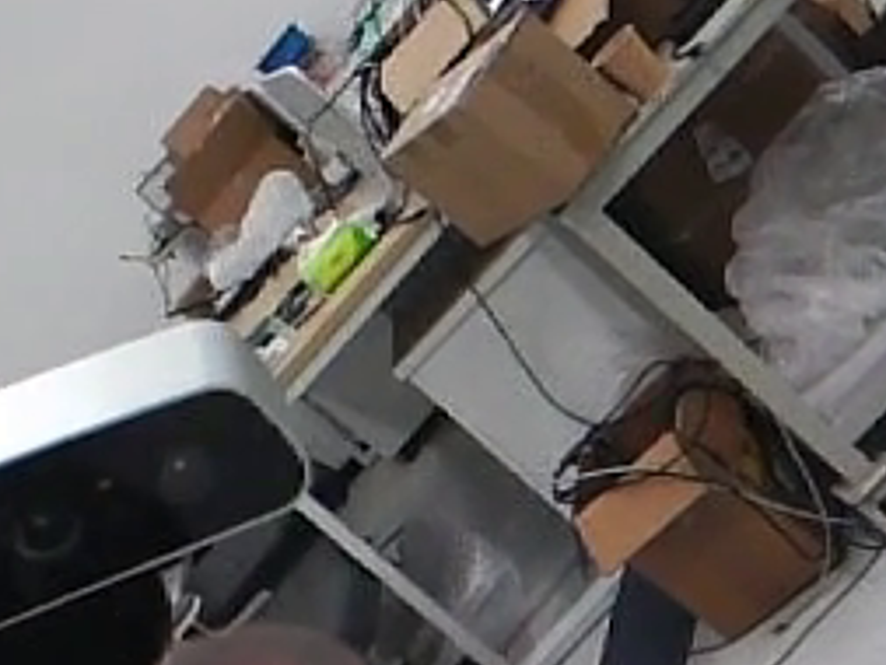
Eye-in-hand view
Input: width of the box seen at (x=523, y=124) in m?
Output: Approximately 0.31 m.
Input: How far away does the box seen at (x=523, y=124) sit from the point where this was shot in m?
Output: Looks like 2.37 m.
